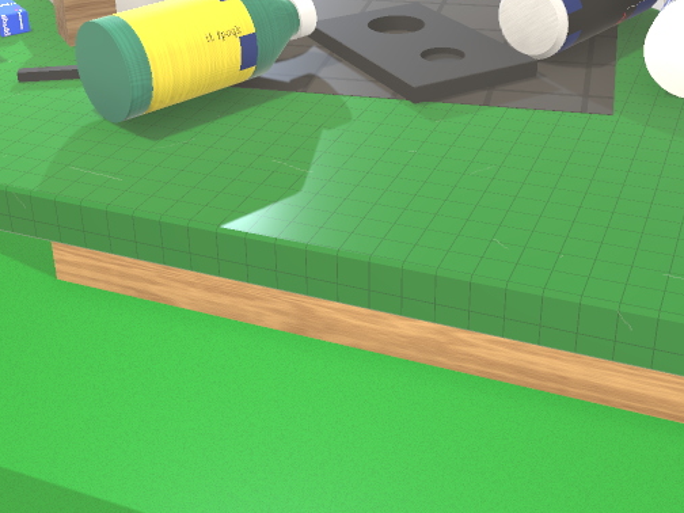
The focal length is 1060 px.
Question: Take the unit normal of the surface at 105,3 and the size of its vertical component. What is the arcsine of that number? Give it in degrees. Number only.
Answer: 0

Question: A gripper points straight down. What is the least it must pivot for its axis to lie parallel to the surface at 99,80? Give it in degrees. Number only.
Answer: 0

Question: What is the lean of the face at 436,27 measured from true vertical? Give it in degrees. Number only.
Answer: 90

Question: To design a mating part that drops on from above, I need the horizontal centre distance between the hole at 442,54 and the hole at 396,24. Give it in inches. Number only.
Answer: 2.7

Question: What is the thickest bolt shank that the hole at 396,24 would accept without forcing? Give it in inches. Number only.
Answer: 1.6

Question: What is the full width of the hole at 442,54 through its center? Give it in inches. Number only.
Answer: 1.1

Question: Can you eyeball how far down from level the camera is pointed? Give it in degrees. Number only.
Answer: 31

